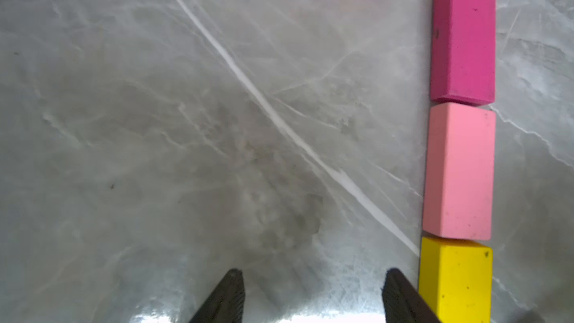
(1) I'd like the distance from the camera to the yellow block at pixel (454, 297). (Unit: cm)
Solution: 12.5
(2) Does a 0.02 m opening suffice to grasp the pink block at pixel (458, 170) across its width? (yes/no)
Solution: No
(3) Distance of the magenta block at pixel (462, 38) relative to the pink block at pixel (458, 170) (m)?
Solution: 0.062
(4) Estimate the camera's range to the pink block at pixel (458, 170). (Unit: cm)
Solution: 13.0
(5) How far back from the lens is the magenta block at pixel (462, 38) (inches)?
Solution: 5.4
